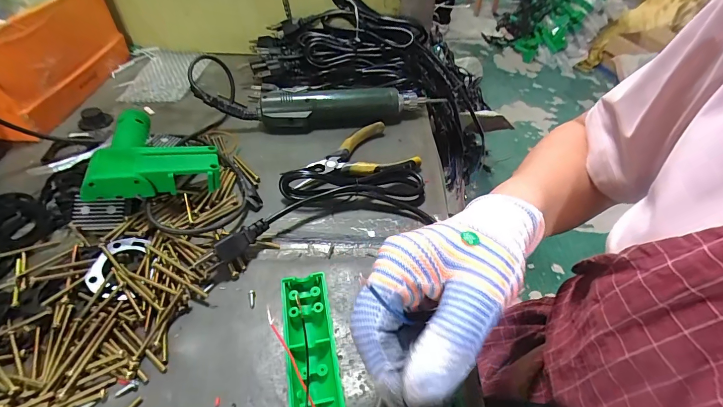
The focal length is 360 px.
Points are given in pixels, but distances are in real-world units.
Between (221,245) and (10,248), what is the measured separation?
7.82 inches

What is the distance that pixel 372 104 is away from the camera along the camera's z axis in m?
0.483

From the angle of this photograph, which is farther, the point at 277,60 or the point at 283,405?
the point at 277,60

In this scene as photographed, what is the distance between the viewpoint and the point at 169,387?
9.87 inches

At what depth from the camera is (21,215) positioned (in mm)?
343

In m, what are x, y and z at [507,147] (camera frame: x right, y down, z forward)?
(0.732, -0.281, 1.788)

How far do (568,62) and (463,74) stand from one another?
3.579 ft

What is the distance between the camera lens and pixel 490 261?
0.580ft

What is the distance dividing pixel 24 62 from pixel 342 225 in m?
0.424

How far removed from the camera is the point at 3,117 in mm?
420

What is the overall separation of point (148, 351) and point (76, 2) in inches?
22.17

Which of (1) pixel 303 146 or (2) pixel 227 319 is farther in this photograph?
(1) pixel 303 146

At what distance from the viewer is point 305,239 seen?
346 millimetres

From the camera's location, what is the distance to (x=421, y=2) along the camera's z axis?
1.883 feet

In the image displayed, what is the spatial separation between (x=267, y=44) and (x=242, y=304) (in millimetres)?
432

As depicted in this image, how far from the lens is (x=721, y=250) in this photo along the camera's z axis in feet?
0.494

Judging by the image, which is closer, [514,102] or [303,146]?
[303,146]

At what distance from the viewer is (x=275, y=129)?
1.545ft

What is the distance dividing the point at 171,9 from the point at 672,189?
0.725 m

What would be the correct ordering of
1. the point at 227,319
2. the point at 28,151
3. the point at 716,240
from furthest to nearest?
the point at 28,151 → the point at 227,319 → the point at 716,240

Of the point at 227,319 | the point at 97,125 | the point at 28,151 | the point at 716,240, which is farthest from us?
the point at 97,125

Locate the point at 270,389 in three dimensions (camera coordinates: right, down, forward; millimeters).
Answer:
(-65, 132, 254)

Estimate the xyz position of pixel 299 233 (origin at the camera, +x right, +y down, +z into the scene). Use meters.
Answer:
(-0.061, 0.030, 0.352)
